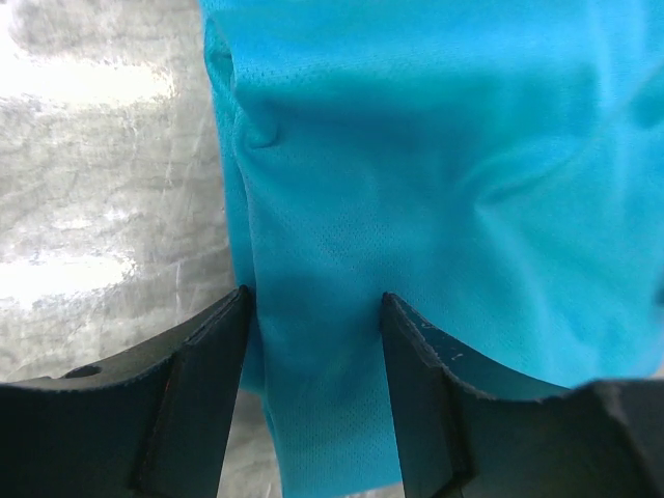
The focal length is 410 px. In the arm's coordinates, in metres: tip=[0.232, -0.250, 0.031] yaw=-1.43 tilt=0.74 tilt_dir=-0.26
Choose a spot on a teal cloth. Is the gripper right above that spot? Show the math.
Teal cloth: at (454, 156)
Going straight down, the gripper lands at: (314, 299)
Gap right in the image ≈ 0.048 m
Gap up in the image ≈ 0.052 m
Image right, in the arm's axes = (cos(yaw), sin(yaw)) = (cos(-1.43), sin(-1.43)) = (0.140, -0.990)
Image up, in the arm's axes = (-sin(yaw), cos(yaw)) = (0.990, 0.140)
Move = gap right · image right + gap up · image up = 0.048 · (0.140, -0.990) + 0.052 · (0.990, 0.140) = (0.058, -0.040) m
Goal = tip + move = (0.232, -0.250) + (0.058, -0.040) = (0.290, -0.290) m
Distance to move = √(0.058² + (-0.040)²) = 0.070 m
Lined up (within 0.02 m)? 0.070 ≥ 0.02, so no
